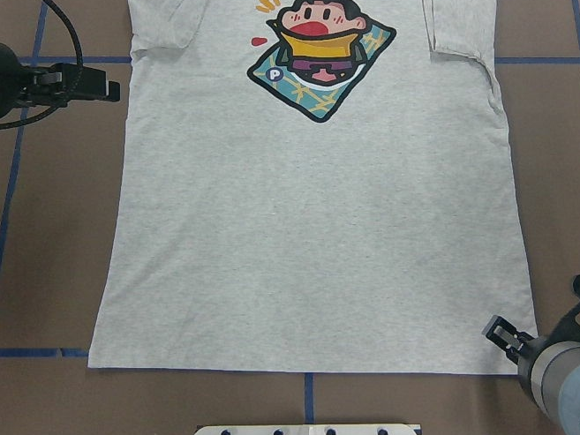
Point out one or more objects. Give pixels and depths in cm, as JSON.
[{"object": "grey cartoon print t-shirt", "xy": [313, 169], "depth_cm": 83.7}]
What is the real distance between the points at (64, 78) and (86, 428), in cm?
42.4
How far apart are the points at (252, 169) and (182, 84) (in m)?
0.162
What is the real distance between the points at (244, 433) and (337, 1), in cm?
59.9
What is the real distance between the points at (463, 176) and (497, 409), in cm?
28.9
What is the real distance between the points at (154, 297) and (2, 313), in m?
0.187
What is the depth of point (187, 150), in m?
0.846
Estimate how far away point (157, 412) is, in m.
0.732
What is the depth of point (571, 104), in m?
0.883
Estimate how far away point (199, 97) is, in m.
0.874
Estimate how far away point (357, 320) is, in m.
0.769
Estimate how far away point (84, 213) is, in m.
0.816
